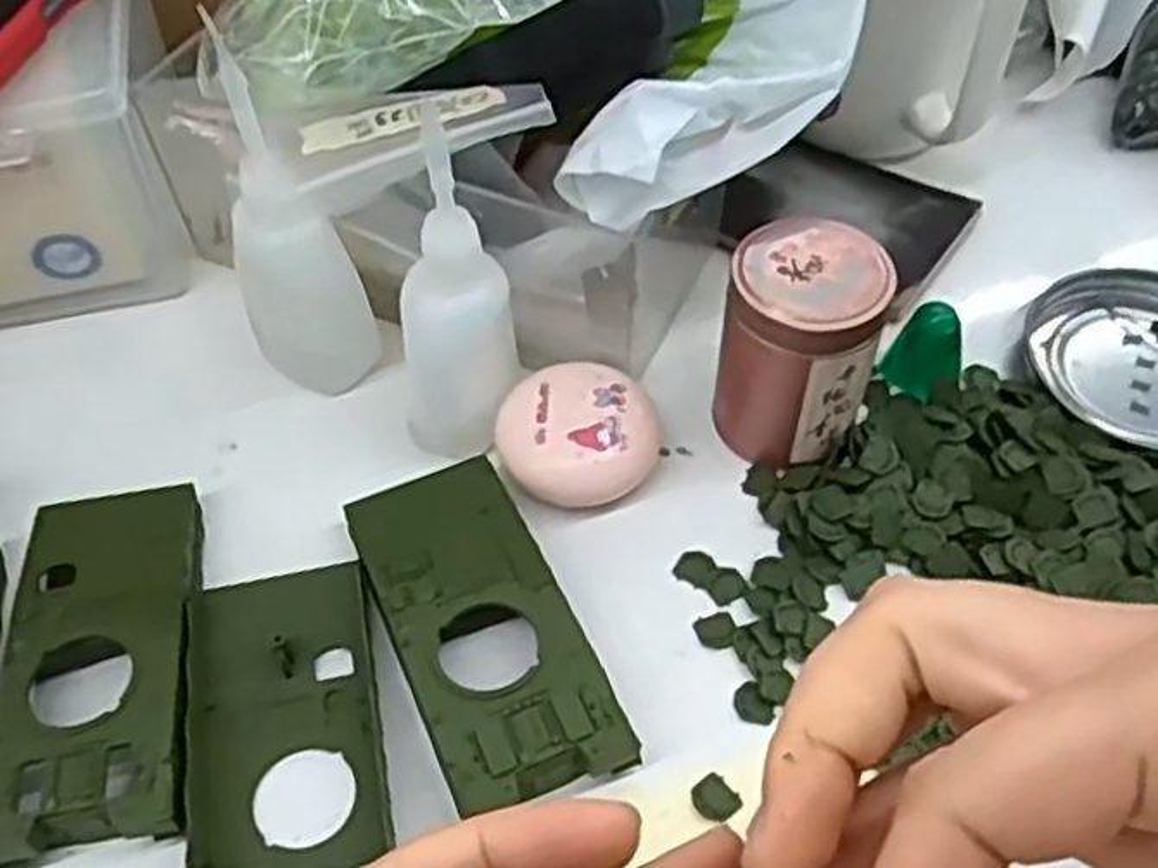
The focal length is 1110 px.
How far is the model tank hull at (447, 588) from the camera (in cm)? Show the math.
Opposite edges: (428, 473), (553, 791)
Physical size ~ 9.3 cm
Size in the image = sqrt((553 - 428)**2 + (791 - 473)**2) = 342 px
Depth = focal length * physical size / size in the image = 1110 * 9.3 / 342 = 30.2 cm
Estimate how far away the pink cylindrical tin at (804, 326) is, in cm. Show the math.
Opposite edges: (802, 217), (802, 463)
Physical size ~ 7.3 cm
Size in the image = 463 - 217 = 246 px
Depth = focal length * physical size / size in the image = 1110 * 7.3 / 246 = 32.9 cm
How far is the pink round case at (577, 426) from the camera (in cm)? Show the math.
Opposite edges: (493, 436), (661, 435)
Physical size ~ 5.1 cm
Size in the image = sqrt((661 - 493)**2 + (436 - 435)**2) = 168 px
Depth = focal length * physical size / size in the image = 1110 * 5.1 / 168 = 33.7 cm
